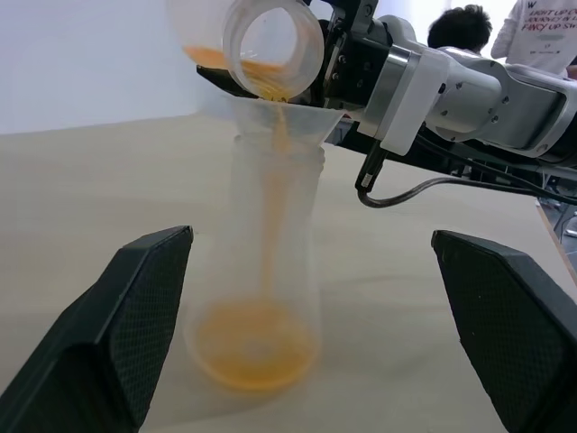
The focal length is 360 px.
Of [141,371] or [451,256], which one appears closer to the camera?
[141,371]

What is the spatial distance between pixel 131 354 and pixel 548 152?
0.970ft

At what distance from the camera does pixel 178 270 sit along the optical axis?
8.8cm

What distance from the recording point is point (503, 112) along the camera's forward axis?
0.747ft

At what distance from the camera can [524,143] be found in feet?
0.80

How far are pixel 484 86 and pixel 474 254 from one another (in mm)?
168

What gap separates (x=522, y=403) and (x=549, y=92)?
234 mm

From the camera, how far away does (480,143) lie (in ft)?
0.88

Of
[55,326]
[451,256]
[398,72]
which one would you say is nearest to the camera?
[55,326]

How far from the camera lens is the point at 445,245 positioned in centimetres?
9.7

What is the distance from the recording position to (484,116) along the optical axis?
0.731 ft

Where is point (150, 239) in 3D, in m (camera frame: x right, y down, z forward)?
(-0.032, 0.005, 0.082)

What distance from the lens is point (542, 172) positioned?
28.4 centimetres

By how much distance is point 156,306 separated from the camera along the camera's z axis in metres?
0.07

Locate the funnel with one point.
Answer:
(287, 116)

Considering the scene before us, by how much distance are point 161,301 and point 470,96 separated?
0.679ft

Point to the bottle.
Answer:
[262,280]

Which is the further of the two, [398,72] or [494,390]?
[398,72]

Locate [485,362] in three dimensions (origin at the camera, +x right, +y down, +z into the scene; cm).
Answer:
(4.1, 3.1, 7.4)
